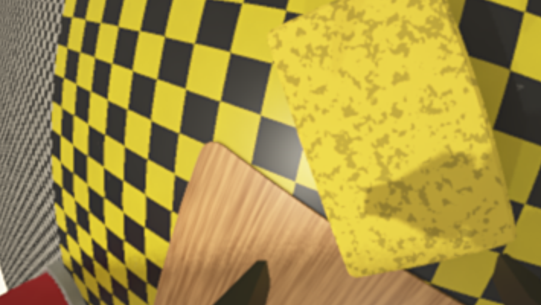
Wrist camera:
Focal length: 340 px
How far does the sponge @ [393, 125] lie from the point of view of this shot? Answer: 11.8 centimetres.
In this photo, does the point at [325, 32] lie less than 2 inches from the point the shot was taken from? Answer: No.
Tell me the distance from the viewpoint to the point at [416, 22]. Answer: 10.7 centimetres.
